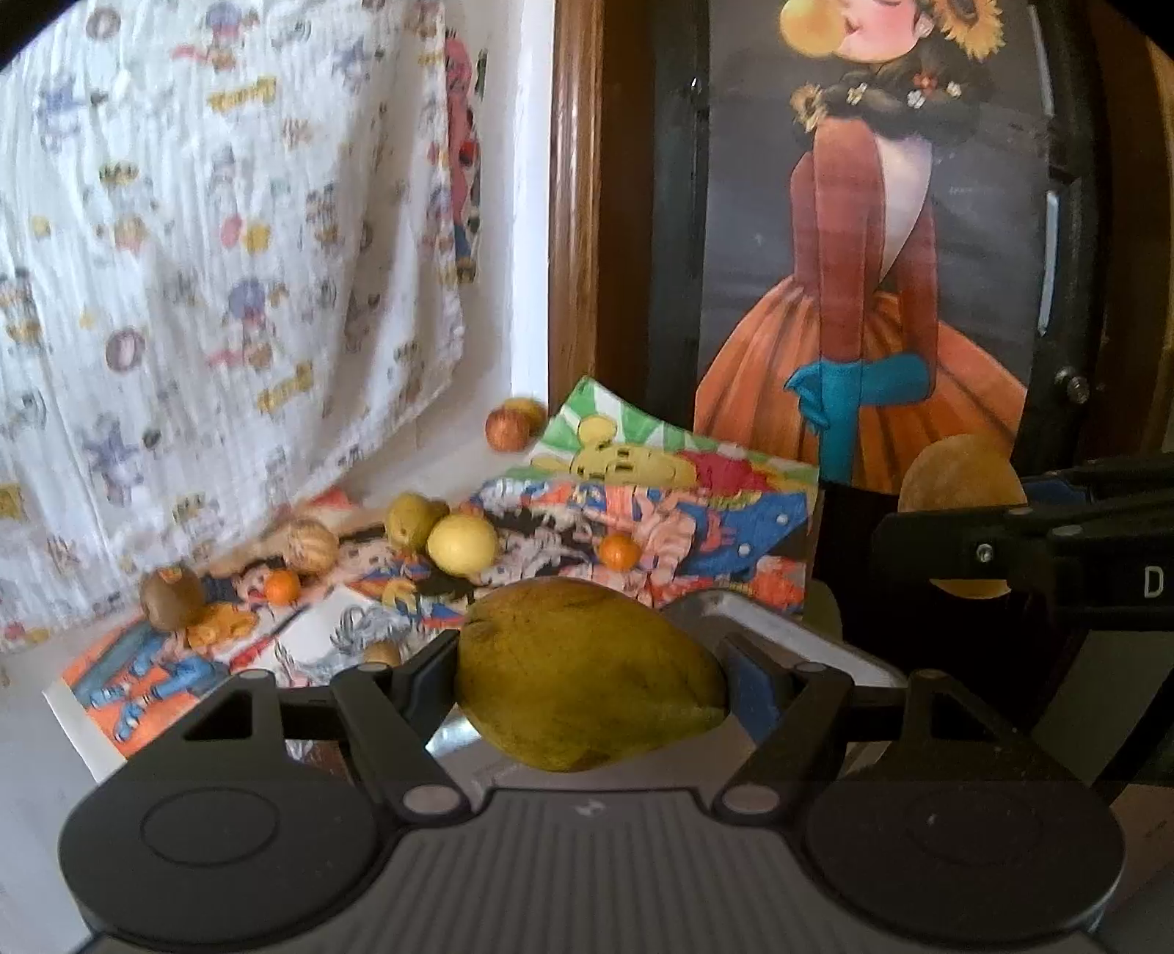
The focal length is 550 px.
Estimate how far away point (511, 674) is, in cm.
11.9
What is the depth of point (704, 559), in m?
0.502
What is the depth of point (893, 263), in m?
0.721
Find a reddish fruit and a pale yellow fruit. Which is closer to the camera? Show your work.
Reddish fruit: at (508, 427), depth ≈ 73.7 cm
Pale yellow fruit: at (461, 544), depth ≈ 46.2 cm
Compare the depths: 46.2 < 73.7
Closer to the camera: pale yellow fruit
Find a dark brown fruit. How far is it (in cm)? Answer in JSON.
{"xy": [173, 599], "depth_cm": 35.1}
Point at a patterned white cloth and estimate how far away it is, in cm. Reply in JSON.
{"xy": [205, 258], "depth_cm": 32.9}
